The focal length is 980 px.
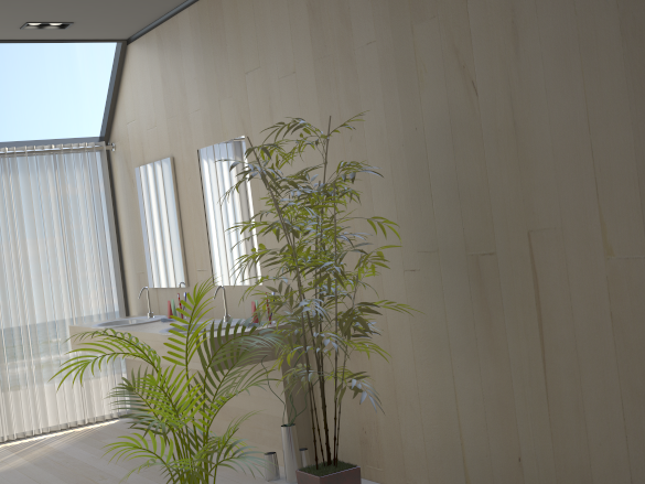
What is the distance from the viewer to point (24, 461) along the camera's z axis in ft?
20.5

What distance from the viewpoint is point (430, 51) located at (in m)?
4.09

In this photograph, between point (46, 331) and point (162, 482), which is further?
point (46, 331)

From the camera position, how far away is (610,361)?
11.3 ft

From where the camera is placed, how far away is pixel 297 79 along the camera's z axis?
5.02 metres

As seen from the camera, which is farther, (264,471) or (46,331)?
(46,331)

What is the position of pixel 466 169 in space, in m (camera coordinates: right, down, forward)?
(0.59, -0.30, 3.97)

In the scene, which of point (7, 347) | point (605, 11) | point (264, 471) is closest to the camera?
point (605, 11)

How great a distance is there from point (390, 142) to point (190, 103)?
6.99ft

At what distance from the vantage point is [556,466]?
12.2 feet

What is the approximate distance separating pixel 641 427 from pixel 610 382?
19cm

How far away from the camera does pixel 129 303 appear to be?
746 centimetres

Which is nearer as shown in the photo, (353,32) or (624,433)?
(624,433)

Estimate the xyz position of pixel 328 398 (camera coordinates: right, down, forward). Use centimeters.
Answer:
(3, 82, 510)

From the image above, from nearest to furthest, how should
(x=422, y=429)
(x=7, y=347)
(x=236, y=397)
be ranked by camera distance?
(x=422, y=429), (x=236, y=397), (x=7, y=347)

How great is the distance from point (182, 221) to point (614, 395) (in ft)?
11.9

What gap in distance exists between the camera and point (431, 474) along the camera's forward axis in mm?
4410

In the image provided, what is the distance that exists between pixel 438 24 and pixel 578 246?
1133 millimetres

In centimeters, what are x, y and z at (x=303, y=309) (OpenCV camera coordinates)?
(-7, 26, 372)

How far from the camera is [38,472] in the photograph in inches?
232

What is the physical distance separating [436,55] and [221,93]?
6.62 feet

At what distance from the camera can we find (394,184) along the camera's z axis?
4.41 metres

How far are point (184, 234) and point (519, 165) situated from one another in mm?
3197
